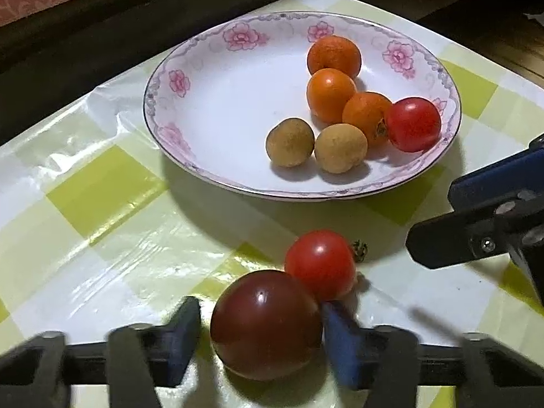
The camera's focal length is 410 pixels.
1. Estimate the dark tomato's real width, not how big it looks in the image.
about 3.9 centimetres
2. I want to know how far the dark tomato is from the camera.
about 12.8 centimetres
